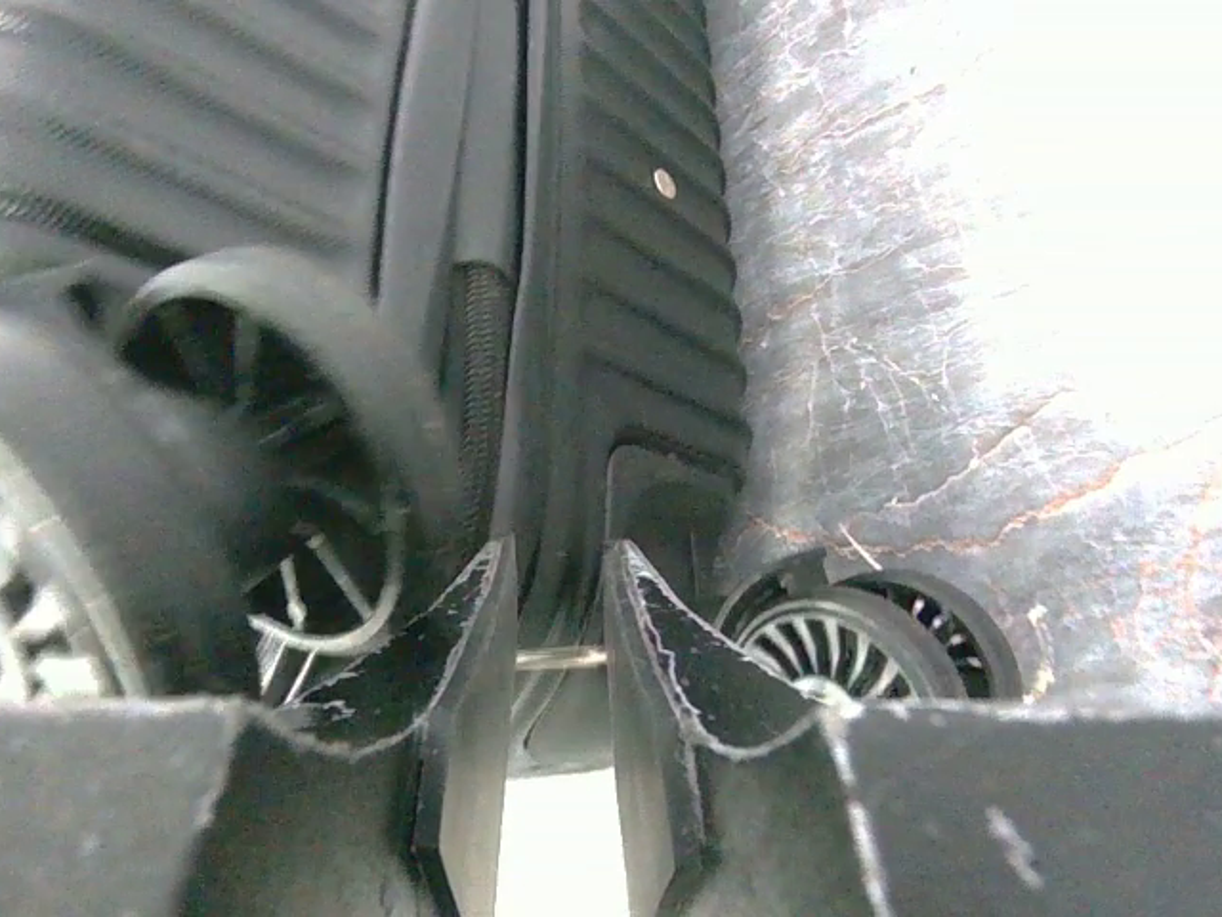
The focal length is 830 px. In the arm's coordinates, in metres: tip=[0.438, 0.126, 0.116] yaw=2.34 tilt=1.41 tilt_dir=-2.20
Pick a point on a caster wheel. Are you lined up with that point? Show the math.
Caster wheel: pixel (44, 581)
Going straight down, the gripper lands at: (558, 554)
Offset right in the image: about -0.002 m
Offset up in the image: about -0.021 m
Image right, in the arm's axes = (cos(yaw), sin(yaw)) = (cos(2.34), sin(2.34)) = (-0.696, 0.718)
Image up, in the arm's axes = (-sin(yaw), cos(yaw)) = (-0.718, -0.696)
Move = offset right * image right + offset up * image up = -0.002 * (-0.696, 0.718) + (-0.021) * (-0.718, -0.696) = (0.016, 0.013) m
New position = tip + move = (0.438, 0.126) + (0.016, 0.013) = (0.454, 0.139) m
Distance to move = sqrt(0.016^2 + 0.013^2) = 0.021 m
Lined up (within 0.02 m)? 0.021 >= 0.02, so no
